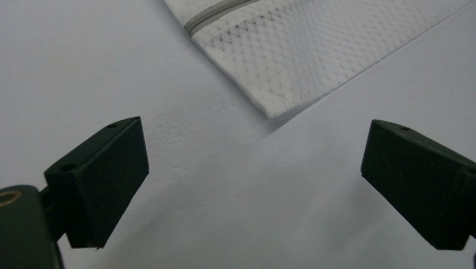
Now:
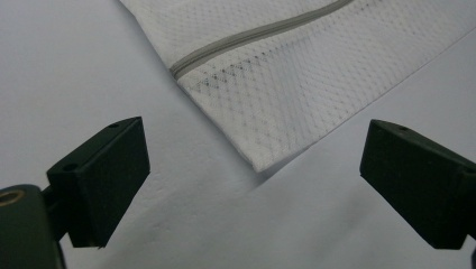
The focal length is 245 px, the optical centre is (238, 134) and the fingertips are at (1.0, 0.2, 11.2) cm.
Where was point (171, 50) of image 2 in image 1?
[185, 8]
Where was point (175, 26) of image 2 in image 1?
out of view
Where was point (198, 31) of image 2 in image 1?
out of view
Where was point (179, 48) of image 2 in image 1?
[193, 5]
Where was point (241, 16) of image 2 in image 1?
out of view
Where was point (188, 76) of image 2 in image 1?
[202, 32]
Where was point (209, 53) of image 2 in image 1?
[222, 9]
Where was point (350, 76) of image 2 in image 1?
[365, 31]
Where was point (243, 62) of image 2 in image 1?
[256, 17]
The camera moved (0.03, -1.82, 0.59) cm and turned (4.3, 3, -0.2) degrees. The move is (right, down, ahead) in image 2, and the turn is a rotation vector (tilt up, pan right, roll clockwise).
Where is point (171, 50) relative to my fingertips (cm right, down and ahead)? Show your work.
Same point in image 1: (185, 8)
Lens distortion: small
With the camera's turn undone = (185, 8) rotated by (-4.3, -3, 0.2) degrees = (174, 29)
Parallax in y = 29 − 50 = -21 px
Pixels from centre = 29 − 134 = -105 px
Depth = (focal length × move down − pixels from centre × move ahead) / parallax = (245 × (-1.82) − (-105) × 0.59) / (-21) = (-445.9 − (-61.95)) / (-21) = -383.95 / (-21) = 18.3 cm
Right of the camera = (x − centre x) × depth / focal length = (171 − 238) × 18.3 / 245 = -5.0 cm
Down from the camera = (y − centre y) × depth / focal length = (50 − 134) × 18.3 / 245 = -6.3 cm
Offset = (right, down, depth) − fingertips = (-5.0, -6.3, 18.3) − (1.0, 0.2, 11.2) = (-6.0, -6.5, 7.1) cm
Between the fingers? no
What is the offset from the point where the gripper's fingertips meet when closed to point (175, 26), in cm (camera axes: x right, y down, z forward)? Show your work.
Same point in image 1: out of view, so can't triangulate
Depth ≈ 18.8 cm
Right of the camera = (x − centre x) × depth / focal length = (175 − 238) × 18.8 / 245 = -4.8 cm
Down from the camera = (y − centre y) × depth / focal length = (26 − 134) × 18.8 / 245 = -8.3 cm
Offset = (right, down, depth) − fingertips = (-4.8, -8.3, 18.8) − (1.0, 0.2, 11.2) = (-5.8, -8.5, 7.6) cm
Between the fingers? no
